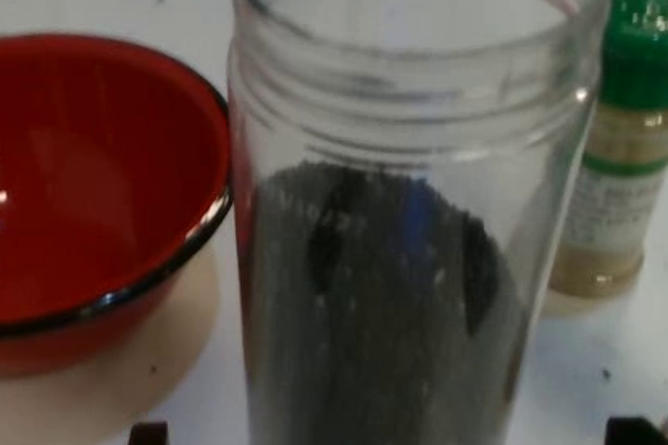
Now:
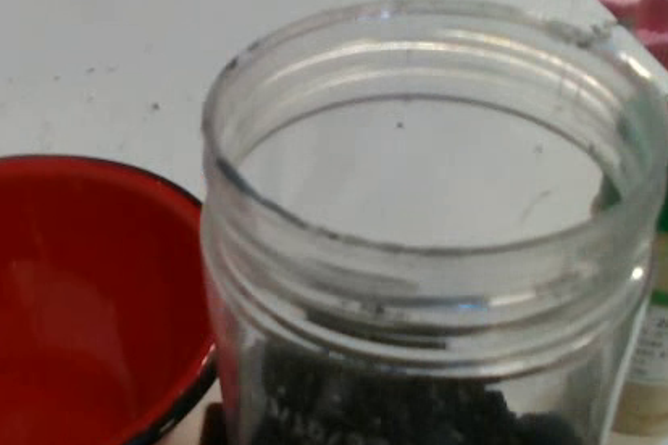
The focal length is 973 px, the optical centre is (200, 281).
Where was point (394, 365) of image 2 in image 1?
[372, 157]
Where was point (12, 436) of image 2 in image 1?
[32, 287]
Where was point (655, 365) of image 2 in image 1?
[602, 232]
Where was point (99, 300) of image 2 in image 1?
[112, 170]
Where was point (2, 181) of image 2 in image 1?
[25, 56]
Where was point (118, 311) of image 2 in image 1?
[129, 180]
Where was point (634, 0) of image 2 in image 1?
out of view
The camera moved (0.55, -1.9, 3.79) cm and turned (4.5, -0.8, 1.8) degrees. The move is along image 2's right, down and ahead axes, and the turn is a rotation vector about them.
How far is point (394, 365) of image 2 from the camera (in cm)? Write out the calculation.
Match in image 1: (372, 157)
Lens distortion: small
Without the rotation = (372, 157) rotated by (-4.5, 0.8, -1.8) degrees = (382, 228)
Shift in y = 228 - 365 = -137 px
Pixels from centre = 228 - 281 = -53 px
Depth = (focal length * move down - pixels from centre * move ahead) / shift = (973 * (-1.9) - (-53) * 3.79) / (-137) = (-1848.7 - (-200.87)) / (-137) = -1647.83 / (-137) = 12.0 cm
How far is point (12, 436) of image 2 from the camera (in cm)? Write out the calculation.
Match in image 1: (32, 287)
Lens distortion: small
Without the rotation = (32, 287) rotated by (-4.5, 0.8, -1.8) degrees = (47, 369)
Shift in y = 369 - 436 = -67 px
Pixels from centre = 369 - 281 = 88 px
Depth = (focal length * move down - pixels from centre * move ahead) / shift = (973 * (-1.9) - 88 * 3.79) / (-67) = (-1848.7 - 333.52) / (-67) = -2182.22 / (-67) = 32.6 cm
